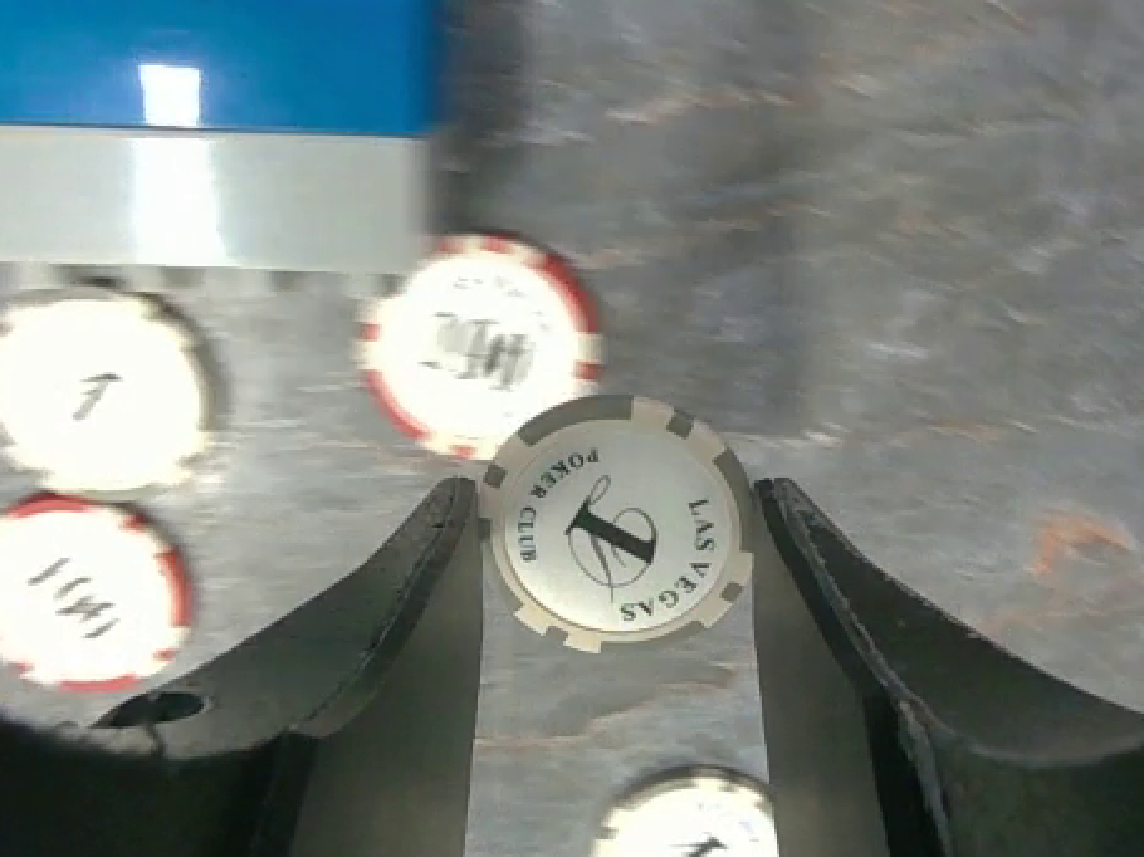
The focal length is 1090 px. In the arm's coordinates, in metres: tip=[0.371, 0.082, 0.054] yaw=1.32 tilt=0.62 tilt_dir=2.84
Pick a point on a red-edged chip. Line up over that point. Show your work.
Red-edged chip: at (478, 345)
Where the gripper would land: (624, 500)
Gap right in the picture ≈ -0.024 m
Gap up in the picture ≈ 0.012 m
Picture right, in the arm's axes = (cos(yaw), sin(yaw)) = (cos(1.32), sin(1.32)) = (0.248, 0.969)
Picture up, in the arm's axes = (-sin(yaw), cos(yaw)) = (-0.969, 0.248)
Move = gap right · picture right + gap up · picture up = -0.024 · (0.248, 0.969) + 0.012 · (-0.969, 0.248) = (-0.018, -0.020) m
Target = tip + move = (0.371, 0.082) + (-0.018, -0.020) = (0.353, 0.062) m
Length of the move = √((-0.018)² + (-0.020)²) = 0.027 m
Lined up to begin with (within 0.02 m)? 0.027 ≥ 0.02, so no
